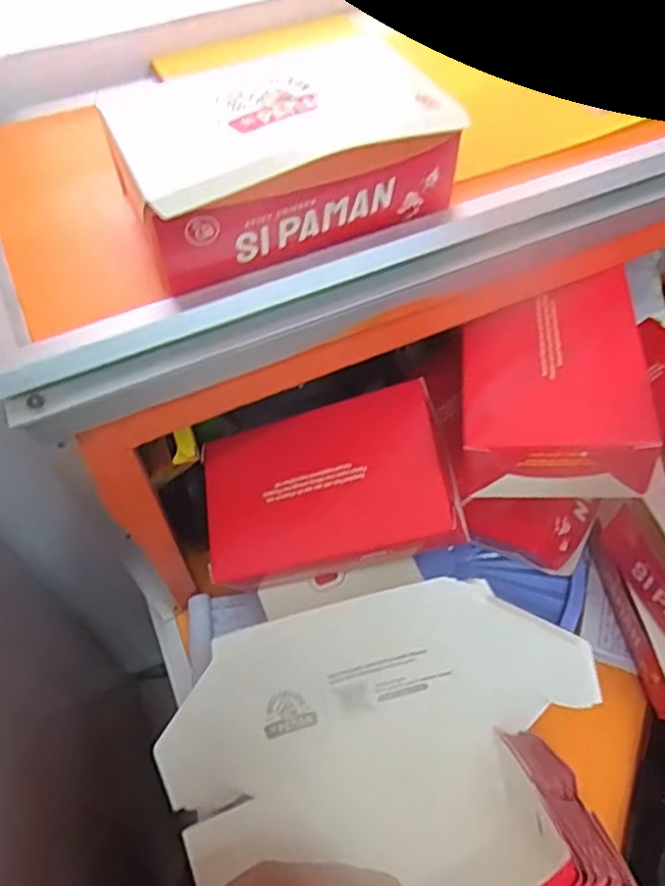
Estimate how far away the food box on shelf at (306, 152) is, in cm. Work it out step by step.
Endpoints: (132, 207), (456, 101)
Physical span ≈ 19.3 cm
Span in the image = sqrt((456 - 132)^2 + (207 - 101)^2) = 341 px
Focal length ≈ 650 px
Depth = focal length * physical span / span in the image = 650 * 19.3 / 341 = 36.8 cm
